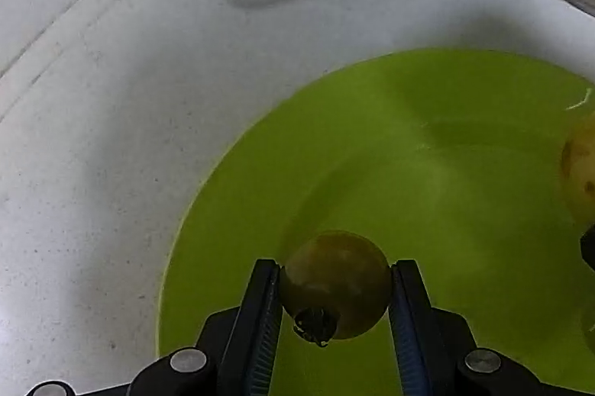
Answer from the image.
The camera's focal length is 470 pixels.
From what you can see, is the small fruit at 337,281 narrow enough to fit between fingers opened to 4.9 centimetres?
Yep.
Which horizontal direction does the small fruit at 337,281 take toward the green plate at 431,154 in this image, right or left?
right
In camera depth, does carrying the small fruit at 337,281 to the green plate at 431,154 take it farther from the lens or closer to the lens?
farther
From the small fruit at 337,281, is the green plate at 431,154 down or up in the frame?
up
